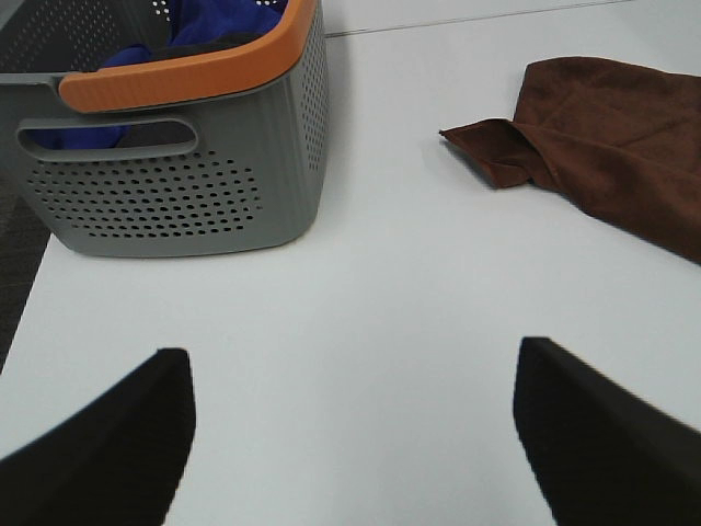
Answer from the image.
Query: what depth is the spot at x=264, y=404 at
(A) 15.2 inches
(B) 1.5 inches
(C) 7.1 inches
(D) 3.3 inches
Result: A
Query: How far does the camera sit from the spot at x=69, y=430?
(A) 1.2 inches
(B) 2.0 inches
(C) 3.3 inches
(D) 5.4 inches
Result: C
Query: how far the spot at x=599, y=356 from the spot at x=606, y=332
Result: 0.9 inches
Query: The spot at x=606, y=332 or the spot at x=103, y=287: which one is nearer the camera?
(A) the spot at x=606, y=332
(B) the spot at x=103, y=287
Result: A
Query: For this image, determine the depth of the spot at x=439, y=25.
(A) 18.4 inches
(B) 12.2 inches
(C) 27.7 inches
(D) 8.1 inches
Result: C
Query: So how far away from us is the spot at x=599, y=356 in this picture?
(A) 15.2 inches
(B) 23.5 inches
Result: A
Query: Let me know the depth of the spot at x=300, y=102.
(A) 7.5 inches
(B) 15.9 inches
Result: B
